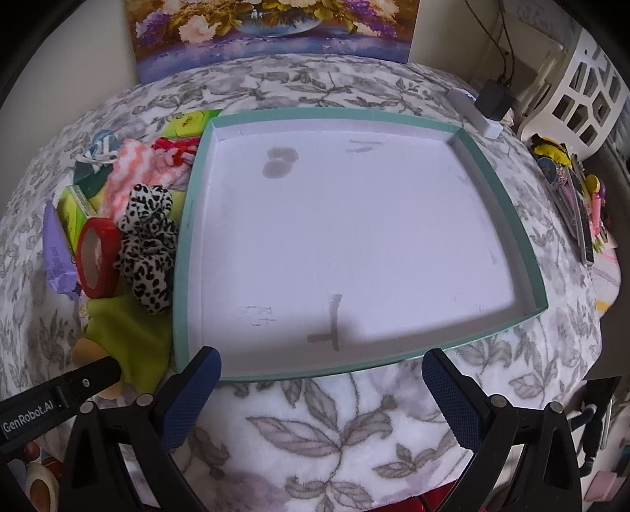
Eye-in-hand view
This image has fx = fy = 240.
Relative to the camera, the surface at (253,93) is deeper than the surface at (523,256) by 8.1cm.
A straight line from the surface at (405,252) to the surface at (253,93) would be 29.5cm long.
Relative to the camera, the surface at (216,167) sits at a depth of 19.9cm.
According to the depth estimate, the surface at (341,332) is 15.7cm from the camera.
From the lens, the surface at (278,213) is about 18.4cm away.
